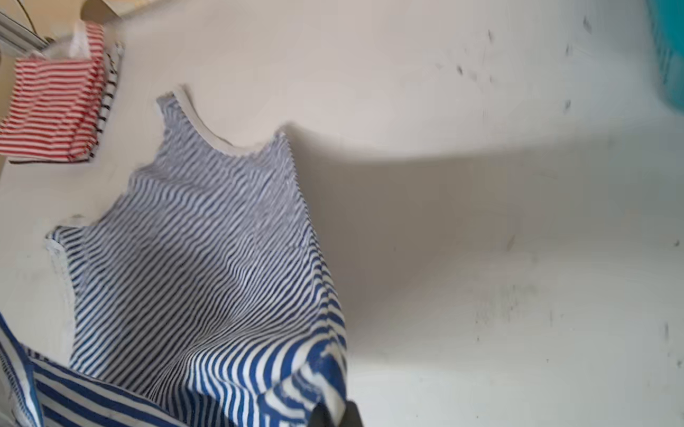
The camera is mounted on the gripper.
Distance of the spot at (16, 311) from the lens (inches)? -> Estimated at 19.4 in.
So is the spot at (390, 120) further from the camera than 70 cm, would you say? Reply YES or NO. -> NO
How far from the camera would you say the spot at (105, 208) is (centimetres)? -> Looks like 47.4 cm.
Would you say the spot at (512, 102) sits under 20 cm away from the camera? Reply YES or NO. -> NO
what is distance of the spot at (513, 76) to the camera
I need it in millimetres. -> Close to 303 mm.
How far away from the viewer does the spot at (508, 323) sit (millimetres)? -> Approximately 253 mm.
